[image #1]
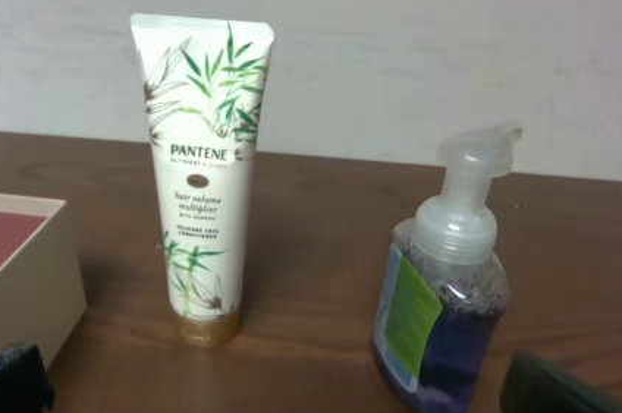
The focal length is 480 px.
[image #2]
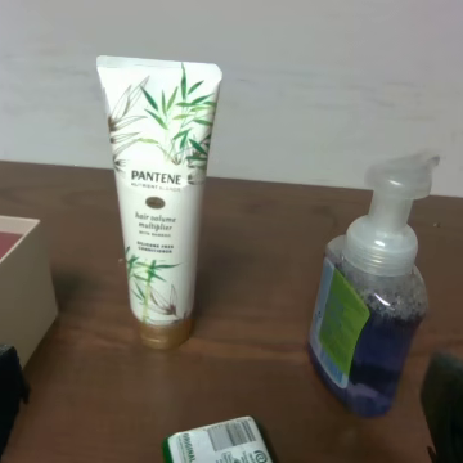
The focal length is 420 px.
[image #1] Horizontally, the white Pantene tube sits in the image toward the left.
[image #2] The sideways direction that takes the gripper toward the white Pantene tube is left.
